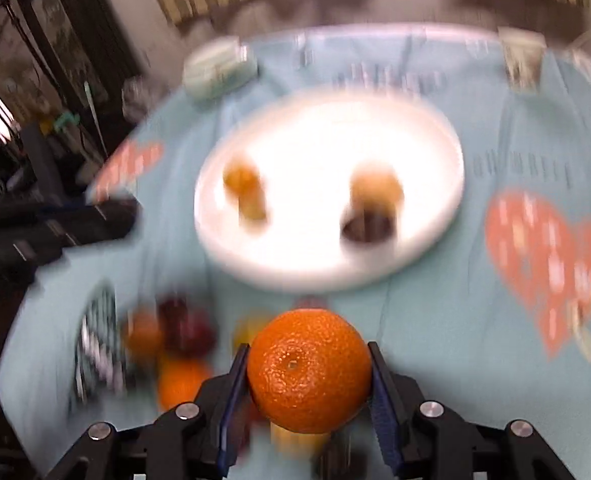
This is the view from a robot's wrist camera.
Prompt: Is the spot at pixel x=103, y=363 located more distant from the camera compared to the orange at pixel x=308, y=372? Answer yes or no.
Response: Yes

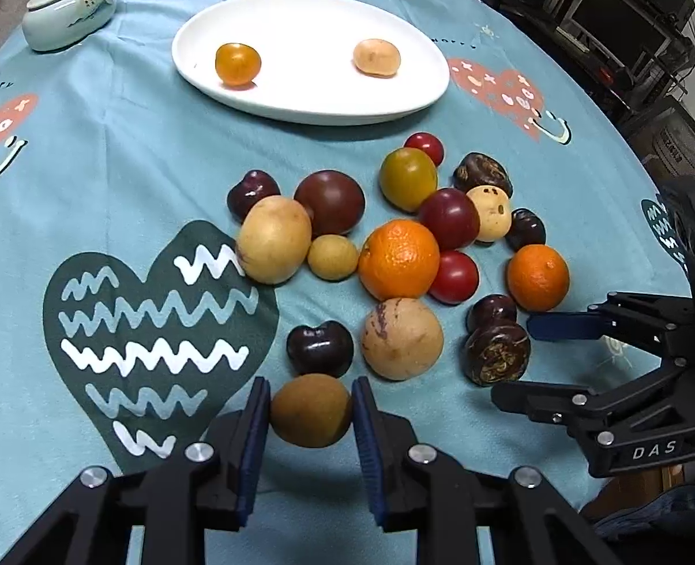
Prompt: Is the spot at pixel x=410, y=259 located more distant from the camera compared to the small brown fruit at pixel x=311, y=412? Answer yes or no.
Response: Yes

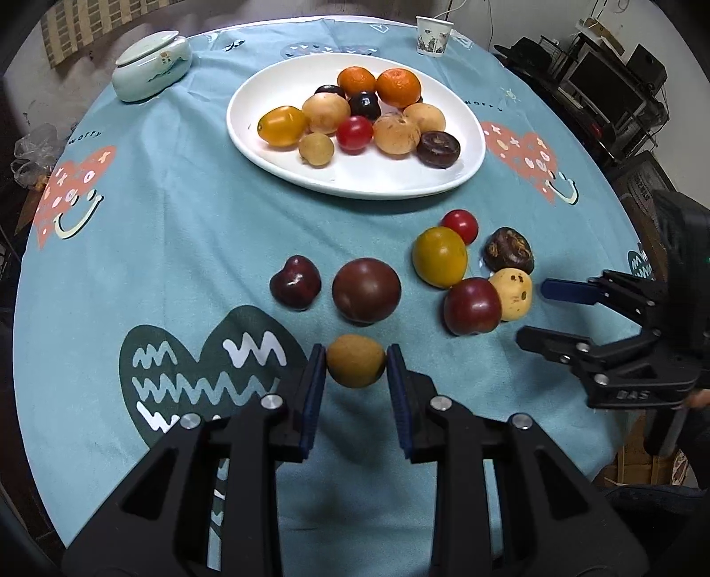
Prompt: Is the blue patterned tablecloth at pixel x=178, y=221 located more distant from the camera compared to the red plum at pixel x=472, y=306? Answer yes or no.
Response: Yes

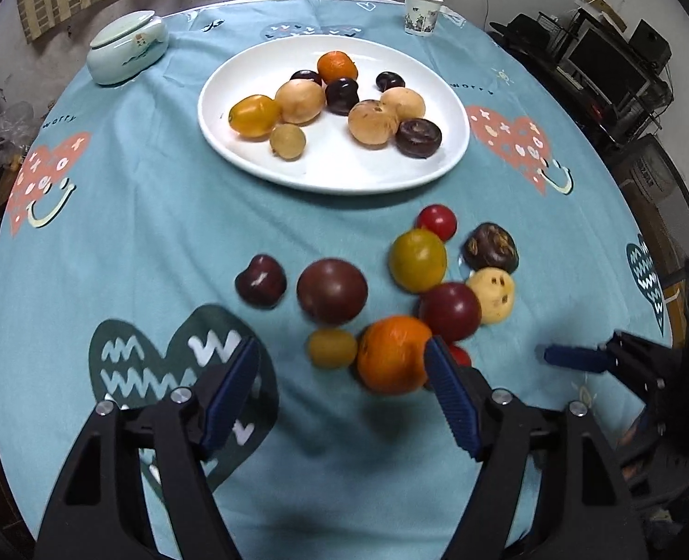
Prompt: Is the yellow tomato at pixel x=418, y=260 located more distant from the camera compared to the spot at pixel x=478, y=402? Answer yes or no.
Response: Yes

